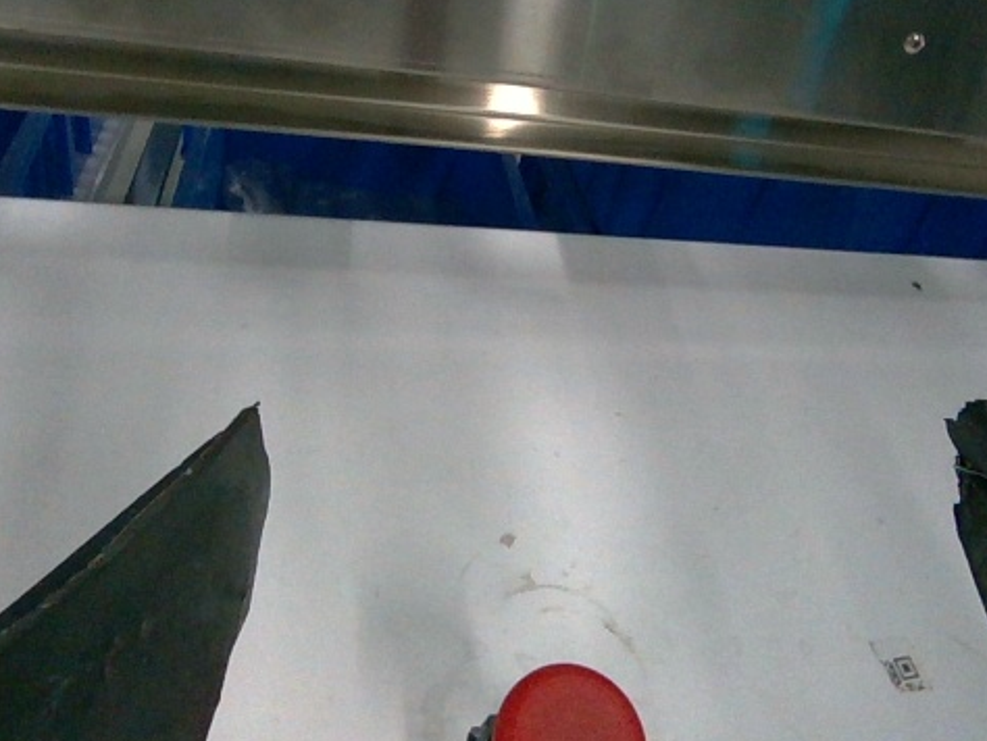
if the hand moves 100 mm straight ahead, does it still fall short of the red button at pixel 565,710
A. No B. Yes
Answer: A
